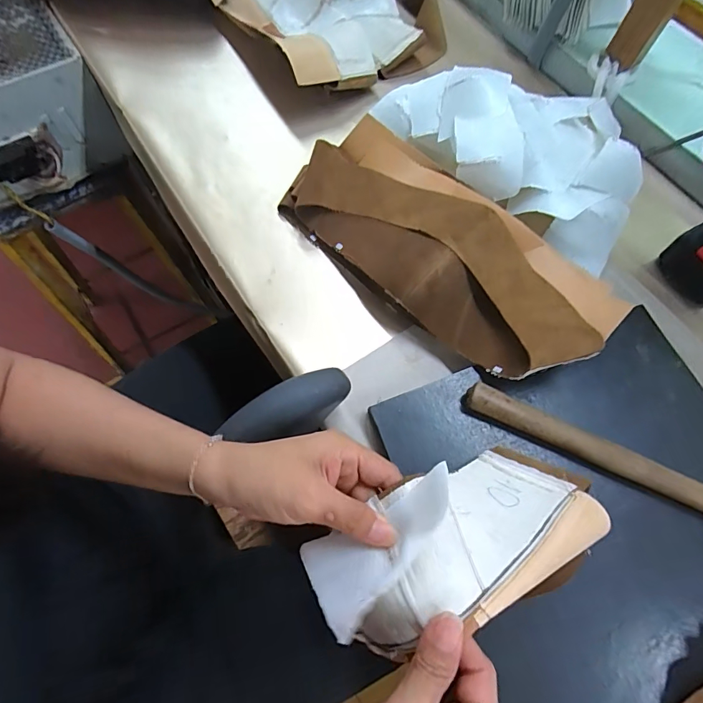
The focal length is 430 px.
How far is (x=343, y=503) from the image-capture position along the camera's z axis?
25.8cm

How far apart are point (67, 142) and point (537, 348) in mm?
725

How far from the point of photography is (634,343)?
0.418m

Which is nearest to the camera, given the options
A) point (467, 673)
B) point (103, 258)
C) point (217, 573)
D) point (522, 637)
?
point (467, 673)

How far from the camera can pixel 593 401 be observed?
40.1 centimetres

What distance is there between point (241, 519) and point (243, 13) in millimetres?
695

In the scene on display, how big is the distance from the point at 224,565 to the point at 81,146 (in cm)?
64.5

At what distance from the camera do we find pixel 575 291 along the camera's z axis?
1.300ft

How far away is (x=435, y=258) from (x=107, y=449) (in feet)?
0.994

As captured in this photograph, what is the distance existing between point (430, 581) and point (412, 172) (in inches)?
15.75

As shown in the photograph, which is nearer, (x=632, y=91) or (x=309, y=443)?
(x=309, y=443)

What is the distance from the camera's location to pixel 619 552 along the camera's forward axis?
351 millimetres

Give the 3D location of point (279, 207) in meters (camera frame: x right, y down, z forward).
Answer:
(-0.082, -0.164, 0.487)

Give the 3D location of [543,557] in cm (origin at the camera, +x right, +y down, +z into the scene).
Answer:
(12.1, 12.9, 26.9)

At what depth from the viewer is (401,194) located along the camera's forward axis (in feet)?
1.473

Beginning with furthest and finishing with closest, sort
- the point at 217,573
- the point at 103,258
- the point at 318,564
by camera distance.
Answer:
the point at 103,258
the point at 217,573
the point at 318,564

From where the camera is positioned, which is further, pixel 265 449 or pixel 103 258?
pixel 103 258

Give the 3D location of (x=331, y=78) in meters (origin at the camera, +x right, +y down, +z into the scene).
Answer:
(-0.024, -0.325, 0.509)

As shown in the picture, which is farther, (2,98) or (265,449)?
(2,98)

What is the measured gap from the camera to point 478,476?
0.330 metres

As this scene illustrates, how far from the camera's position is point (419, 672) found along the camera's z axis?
22.0 centimetres

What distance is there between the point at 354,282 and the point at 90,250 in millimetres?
595

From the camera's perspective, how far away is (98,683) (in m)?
0.323
